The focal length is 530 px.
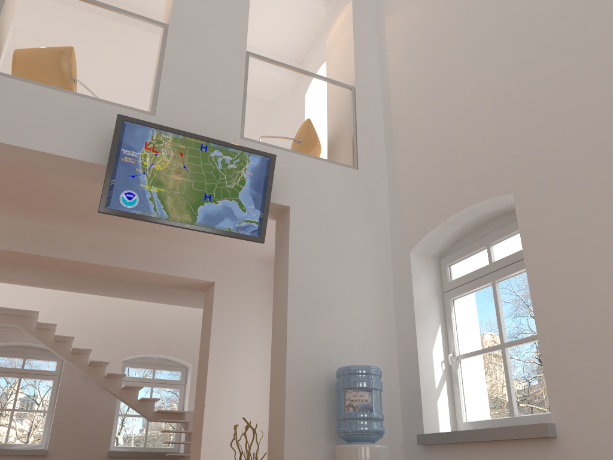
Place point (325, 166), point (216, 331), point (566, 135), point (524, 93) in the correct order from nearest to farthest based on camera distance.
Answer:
point (566, 135), point (524, 93), point (325, 166), point (216, 331)

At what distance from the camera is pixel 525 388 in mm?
6143

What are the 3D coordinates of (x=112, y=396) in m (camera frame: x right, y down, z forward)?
(-3.51, 3.00, 9.59)

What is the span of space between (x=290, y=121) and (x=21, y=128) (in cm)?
245

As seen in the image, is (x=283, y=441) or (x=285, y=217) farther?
(x=285, y=217)

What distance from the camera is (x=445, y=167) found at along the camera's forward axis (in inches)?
189

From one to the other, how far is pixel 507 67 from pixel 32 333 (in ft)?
27.0

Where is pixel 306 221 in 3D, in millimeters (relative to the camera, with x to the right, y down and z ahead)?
(-3, -77, 5030)

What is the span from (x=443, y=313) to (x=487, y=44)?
2.42m

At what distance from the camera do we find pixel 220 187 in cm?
458

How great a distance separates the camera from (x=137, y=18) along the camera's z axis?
5.09 metres

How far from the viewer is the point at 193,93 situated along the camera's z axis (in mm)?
5017

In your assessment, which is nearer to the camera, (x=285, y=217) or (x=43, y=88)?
(x=43, y=88)

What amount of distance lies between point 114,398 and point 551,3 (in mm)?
9061

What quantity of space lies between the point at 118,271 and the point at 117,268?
4.5 inches

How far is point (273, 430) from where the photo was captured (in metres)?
4.39

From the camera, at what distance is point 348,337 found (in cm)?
476

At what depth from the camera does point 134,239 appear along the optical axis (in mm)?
6775

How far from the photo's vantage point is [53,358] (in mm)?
9702

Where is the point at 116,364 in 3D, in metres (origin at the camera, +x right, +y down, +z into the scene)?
(-3.51, 2.49, 9.82)

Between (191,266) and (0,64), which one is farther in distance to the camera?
(191,266)

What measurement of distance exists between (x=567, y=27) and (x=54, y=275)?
7.41m

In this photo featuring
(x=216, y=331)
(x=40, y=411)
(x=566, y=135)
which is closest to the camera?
(x=566, y=135)
